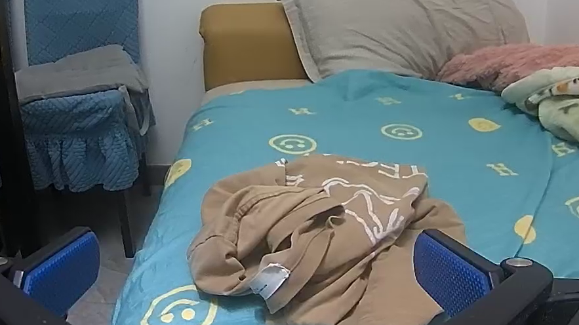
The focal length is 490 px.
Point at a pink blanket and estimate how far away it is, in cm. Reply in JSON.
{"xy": [492, 68], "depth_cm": 107.8}
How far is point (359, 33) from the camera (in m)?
1.20
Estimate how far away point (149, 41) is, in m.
1.45
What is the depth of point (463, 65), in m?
1.16
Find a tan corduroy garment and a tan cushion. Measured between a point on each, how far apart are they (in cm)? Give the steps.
Tan corduroy garment: at (313, 233), depth ≈ 42.3 cm
Tan cushion: at (248, 44), depth ≈ 128.1 cm
Gap in the image plane ≈ 29.8 cm
Depth gap = 128.1 − 42.3 = 85.8 cm
Total distance = √(gap in the image plane² + depth gap²) = √(29.8² + 85.8²) = 90.8 cm
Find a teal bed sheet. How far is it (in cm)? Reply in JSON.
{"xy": [528, 192], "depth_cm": 61.8}
